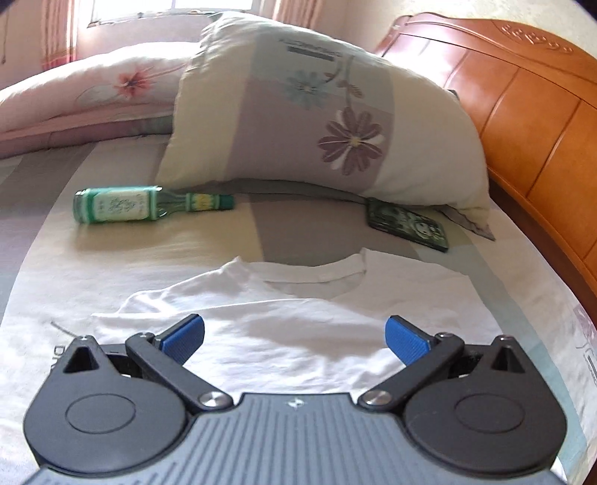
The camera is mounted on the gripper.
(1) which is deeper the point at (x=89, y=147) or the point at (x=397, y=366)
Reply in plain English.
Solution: The point at (x=89, y=147) is further.
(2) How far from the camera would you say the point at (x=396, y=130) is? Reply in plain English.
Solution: 40.8 cm, roughly.
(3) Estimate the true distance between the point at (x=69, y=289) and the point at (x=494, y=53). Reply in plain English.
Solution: Around 131.9 cm, point to point.
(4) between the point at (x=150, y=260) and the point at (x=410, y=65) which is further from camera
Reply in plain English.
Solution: The point at (x=410, y=65), by depth.
